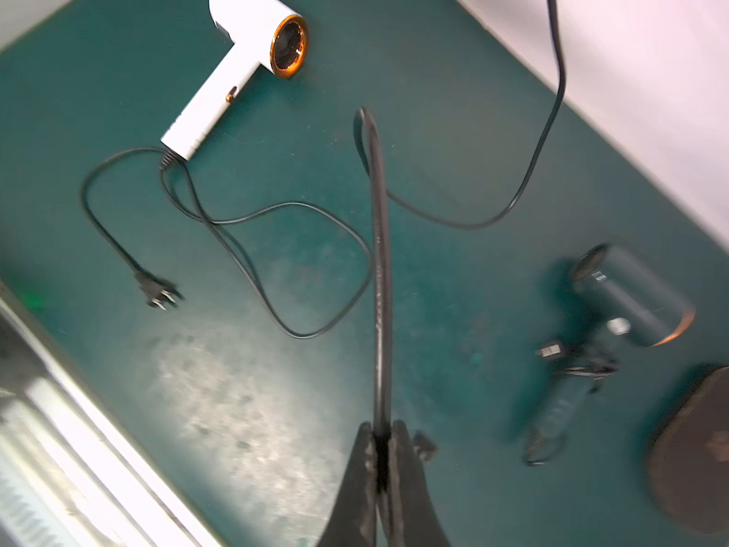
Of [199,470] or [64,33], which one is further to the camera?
[64,33]

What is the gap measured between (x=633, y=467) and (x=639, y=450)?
21 millimetres

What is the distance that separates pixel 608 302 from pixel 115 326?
615 mm

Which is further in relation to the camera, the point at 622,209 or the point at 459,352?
the point at 622,209

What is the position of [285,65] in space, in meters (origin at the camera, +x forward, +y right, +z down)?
(0.443, -0.112, -0.280)

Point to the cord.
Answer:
(380, 284)

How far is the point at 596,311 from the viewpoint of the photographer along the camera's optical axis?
1.325ft

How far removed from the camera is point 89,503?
359mm

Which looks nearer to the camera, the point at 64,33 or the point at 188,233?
the point at 188,233

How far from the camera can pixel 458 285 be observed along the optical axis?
41.9 centimetres

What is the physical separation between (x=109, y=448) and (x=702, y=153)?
2.750 feet

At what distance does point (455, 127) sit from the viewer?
1.508ft

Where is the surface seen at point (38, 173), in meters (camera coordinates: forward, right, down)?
(0.420, -0.427, -0.123)

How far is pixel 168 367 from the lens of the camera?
0.387m

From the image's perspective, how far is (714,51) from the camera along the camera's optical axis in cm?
33.5

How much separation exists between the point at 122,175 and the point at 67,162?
0.073 metres

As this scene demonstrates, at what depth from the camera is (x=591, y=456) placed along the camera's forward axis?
15.35 inches

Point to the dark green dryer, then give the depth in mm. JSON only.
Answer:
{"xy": [629, 293], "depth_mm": 364}

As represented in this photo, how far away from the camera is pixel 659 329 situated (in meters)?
0.357
